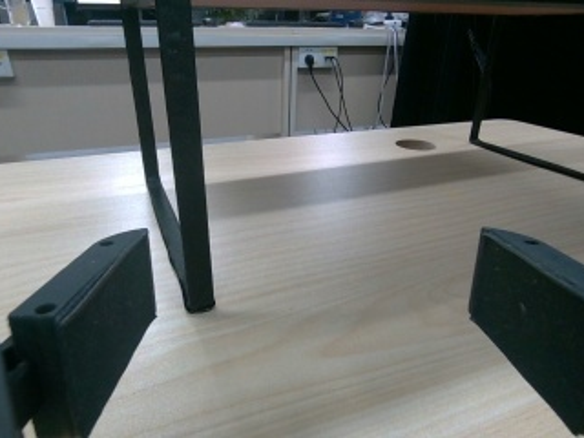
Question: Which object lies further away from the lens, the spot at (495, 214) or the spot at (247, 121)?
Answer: The spot at (247, 121).

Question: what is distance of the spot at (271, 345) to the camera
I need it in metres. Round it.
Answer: 0.19 metres.

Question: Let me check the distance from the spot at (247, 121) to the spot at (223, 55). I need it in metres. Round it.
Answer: 0.27 metres.

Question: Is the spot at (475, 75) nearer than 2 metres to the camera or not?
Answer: Yes.

